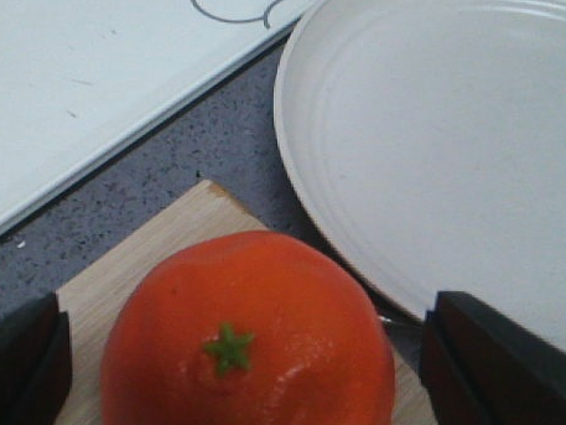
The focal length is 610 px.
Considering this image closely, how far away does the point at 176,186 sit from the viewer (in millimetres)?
230

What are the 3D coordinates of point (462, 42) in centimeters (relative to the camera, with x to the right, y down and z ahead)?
(7.9, -7.5, 27.2)

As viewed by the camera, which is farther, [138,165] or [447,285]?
[138,165]

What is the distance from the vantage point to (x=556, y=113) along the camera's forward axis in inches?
10.04

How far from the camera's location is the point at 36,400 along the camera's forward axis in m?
0.095

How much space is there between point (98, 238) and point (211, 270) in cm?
9.3

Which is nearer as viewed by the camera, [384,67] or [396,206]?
[396,206]

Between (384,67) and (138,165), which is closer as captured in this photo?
(138,165)

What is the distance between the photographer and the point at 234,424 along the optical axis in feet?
0.400

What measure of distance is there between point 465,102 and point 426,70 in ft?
0.072

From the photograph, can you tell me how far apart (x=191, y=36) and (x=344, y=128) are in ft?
0.278

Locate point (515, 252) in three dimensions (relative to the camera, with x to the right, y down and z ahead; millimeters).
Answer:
(81, 14, 221)

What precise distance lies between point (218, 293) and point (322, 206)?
3.50 inches

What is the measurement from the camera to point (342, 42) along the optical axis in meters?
0.258

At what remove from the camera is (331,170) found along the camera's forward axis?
235 mm

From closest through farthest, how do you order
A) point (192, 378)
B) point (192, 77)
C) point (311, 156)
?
point (192, 378) → point (311, 156) → point (192, 77)

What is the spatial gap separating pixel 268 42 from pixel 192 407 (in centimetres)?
17.9

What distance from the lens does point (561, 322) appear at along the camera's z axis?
0.683 feet

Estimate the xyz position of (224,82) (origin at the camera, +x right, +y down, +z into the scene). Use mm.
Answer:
(-25, -56, 260)

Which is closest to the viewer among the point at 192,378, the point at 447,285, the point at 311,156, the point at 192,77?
the point at 192,378

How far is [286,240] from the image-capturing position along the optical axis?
151 mm

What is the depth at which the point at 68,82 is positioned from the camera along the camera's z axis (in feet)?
0.831

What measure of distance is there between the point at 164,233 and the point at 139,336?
0.230ft
